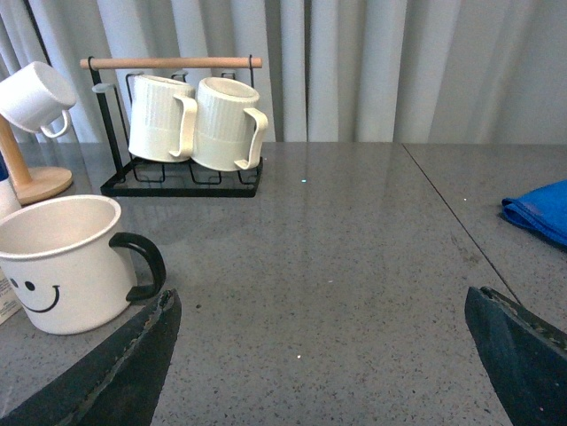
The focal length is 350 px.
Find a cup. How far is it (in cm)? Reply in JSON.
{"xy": [62, 261], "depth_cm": 24.8}
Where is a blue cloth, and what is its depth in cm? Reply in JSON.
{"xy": [540, 214], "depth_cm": 40.2}
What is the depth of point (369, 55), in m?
0.656
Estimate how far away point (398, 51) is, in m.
0.638
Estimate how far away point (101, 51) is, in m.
0.666
